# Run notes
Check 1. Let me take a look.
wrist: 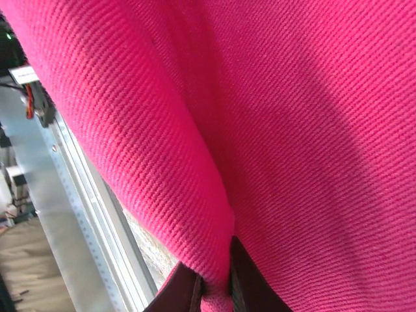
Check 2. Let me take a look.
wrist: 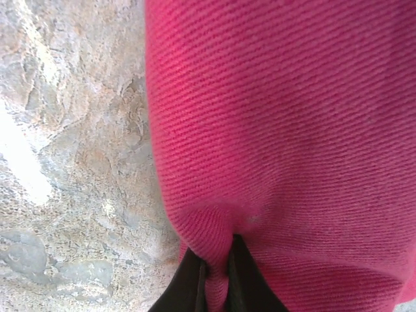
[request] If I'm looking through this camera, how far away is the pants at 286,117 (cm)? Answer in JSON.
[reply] {"answer_cm": 7.2}
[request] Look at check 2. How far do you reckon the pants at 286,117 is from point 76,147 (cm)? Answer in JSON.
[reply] {"answer_cm": 6.6}
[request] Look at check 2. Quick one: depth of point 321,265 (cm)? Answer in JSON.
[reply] {"answer_cm": 9.9}
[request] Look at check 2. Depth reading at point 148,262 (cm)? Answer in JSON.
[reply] {"answer_cm": 11.1}
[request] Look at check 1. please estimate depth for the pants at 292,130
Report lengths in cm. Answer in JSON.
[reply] {"answer_cm": 9.6}
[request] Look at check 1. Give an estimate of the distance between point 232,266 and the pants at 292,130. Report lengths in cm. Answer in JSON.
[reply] {"answer_cm": 5.4}
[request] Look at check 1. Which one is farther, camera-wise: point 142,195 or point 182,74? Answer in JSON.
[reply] {"answer": "point 182,74"}
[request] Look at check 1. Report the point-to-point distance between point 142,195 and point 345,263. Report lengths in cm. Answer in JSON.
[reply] {"answer_cm": 7.9}
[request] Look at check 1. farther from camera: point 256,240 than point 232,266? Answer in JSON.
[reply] {"answer": true}
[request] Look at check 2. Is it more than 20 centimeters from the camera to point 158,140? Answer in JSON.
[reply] {"answer": false}
